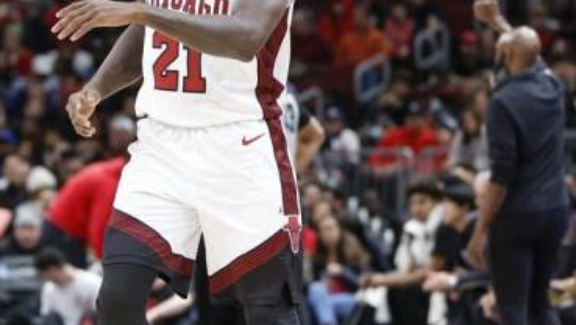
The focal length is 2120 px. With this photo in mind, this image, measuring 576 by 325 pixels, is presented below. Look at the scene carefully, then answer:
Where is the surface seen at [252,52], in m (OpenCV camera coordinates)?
(-0.10, -0.30, 5.87)

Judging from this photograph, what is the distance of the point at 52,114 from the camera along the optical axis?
21.5 m

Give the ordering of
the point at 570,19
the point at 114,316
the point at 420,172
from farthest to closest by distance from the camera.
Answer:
the point at 570,19
the point at 420,172
the point at 114,316

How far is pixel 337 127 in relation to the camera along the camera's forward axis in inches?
841

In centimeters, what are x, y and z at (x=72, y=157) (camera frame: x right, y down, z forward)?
(-187, -5, 1838)

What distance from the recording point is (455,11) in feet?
85.4

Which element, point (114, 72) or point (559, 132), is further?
point (559, 132)

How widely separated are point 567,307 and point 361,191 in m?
7.72

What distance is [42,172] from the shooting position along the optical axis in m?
17.9

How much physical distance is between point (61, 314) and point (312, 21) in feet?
35.3

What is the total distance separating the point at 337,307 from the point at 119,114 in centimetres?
597

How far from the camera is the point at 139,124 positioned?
629 centimetres

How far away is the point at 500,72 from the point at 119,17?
15.3ft

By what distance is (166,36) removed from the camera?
6124mm

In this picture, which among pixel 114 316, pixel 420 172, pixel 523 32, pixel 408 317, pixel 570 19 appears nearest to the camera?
pixel 114 316

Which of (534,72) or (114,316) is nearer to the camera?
(114,316)

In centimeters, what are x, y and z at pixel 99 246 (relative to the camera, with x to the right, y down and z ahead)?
(-116, 51, 1306)

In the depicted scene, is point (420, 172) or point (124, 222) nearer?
point (124, 222)

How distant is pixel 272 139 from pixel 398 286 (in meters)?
8.14

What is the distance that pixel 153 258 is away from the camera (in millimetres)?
6058

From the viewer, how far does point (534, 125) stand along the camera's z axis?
974 centimetres

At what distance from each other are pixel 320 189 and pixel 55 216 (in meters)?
4.07

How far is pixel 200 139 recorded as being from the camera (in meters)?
6.10
